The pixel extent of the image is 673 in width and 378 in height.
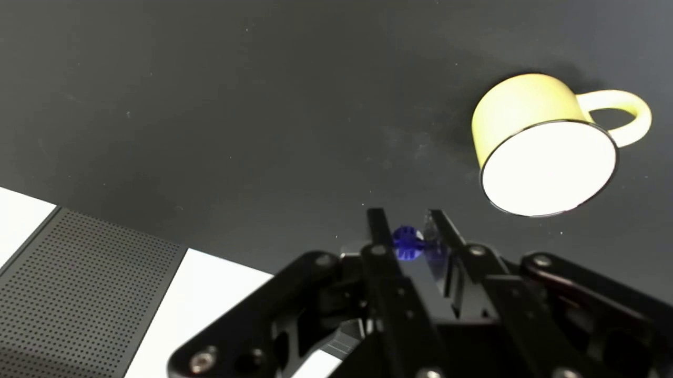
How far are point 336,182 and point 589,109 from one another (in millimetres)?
250

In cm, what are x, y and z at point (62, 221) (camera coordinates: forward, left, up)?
(91.9, 65.6, -7.3)

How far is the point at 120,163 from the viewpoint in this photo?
1.510ft

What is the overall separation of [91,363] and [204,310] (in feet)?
0.777

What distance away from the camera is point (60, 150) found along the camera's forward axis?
0.456m

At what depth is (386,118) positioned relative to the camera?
1.237 ft

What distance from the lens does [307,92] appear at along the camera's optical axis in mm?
367

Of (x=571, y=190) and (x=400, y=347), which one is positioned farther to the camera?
(x=571, y=190)

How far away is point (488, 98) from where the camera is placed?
33.8 centimetres

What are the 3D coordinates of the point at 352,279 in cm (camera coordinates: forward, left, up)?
(11.9, -0.4, -2.7)

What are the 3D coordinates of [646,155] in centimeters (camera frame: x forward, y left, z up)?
(37.3, -29.8, 3.5)

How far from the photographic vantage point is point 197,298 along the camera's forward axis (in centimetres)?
93.2

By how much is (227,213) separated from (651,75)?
0.459 meters

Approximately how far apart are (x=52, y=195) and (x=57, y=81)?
0.195m

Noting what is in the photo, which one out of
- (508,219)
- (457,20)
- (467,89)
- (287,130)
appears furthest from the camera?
(508,219)

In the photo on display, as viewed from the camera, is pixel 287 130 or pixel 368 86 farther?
pixel 287 130

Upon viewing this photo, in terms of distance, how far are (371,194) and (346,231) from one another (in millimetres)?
74

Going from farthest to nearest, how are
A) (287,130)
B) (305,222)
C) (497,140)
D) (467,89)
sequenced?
(305,222), (287,130), (467,89), (497,140)

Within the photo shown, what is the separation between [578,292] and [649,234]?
1.464 ft

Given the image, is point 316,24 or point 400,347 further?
point 316,24

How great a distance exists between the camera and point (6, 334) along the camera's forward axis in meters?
0.758

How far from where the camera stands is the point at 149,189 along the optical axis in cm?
48.5

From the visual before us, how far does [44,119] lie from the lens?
1.399ft
